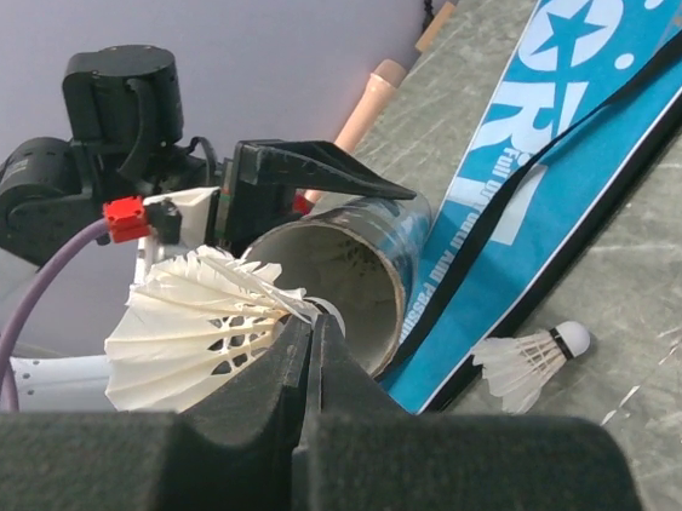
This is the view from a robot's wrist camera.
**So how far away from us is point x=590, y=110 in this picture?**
about 18.5 inches

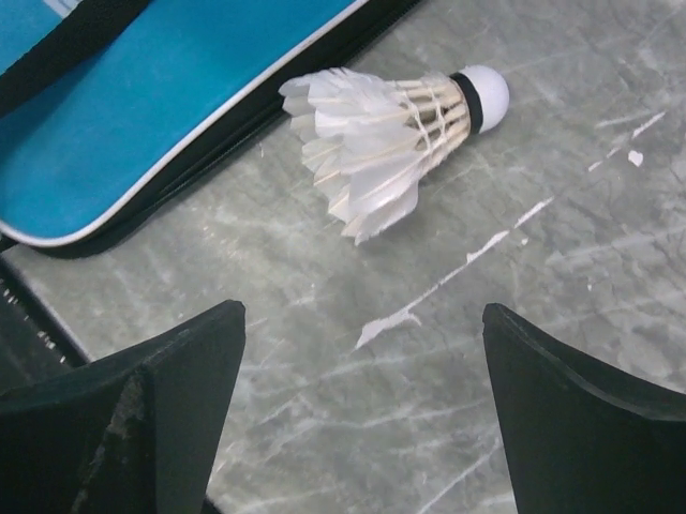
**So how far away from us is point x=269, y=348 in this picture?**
about 8.7 inches

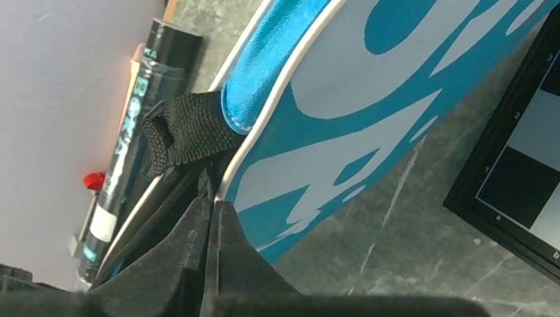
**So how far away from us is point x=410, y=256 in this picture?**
about 14.2 inches

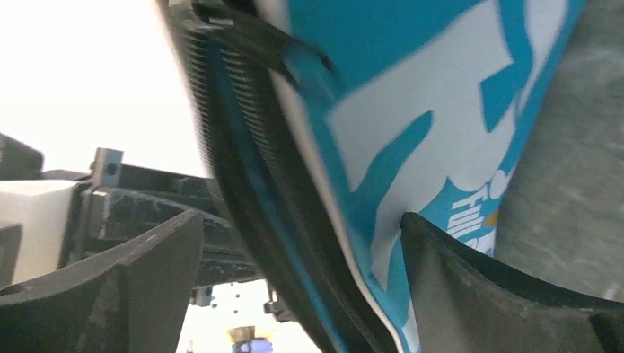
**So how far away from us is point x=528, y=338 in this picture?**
about 2.3 inches

